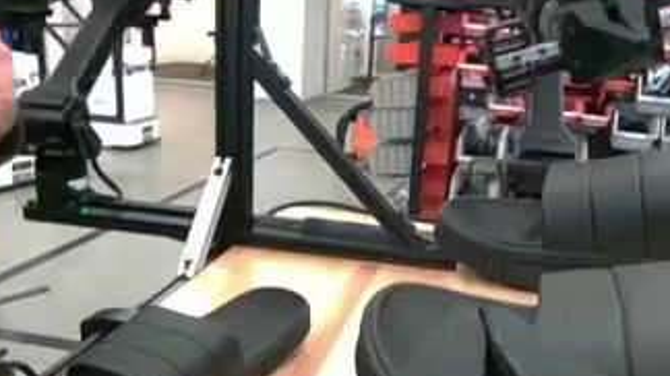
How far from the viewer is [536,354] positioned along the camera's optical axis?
8.1 centimetres

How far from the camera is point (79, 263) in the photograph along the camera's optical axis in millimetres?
3110

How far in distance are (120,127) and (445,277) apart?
12.790 ft

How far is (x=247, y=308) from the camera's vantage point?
584 millimetres

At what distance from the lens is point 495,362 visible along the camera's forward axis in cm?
8.2

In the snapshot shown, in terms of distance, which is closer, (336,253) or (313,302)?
(313,302)

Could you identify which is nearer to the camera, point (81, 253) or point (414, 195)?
point (414, 195)

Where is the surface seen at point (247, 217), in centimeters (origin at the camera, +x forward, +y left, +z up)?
(82.3, 10.3, -3.7)

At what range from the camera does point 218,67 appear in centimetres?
77.3

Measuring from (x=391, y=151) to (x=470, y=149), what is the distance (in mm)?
441

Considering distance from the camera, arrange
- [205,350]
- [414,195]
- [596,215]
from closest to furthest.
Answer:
1. [596,215]
2. [205,350]
3. [414,195]

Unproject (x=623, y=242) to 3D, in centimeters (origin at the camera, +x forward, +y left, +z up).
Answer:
(31.7, -14.3, -2.7)

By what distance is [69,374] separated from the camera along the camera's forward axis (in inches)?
18.65

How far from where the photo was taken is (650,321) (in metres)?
0.168

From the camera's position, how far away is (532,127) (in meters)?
0.731

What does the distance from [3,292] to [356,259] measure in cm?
243.2

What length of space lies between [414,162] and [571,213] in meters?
2.330

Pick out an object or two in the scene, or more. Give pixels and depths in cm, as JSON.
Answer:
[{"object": "table slide", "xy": [168, 374], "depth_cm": 44.2}]
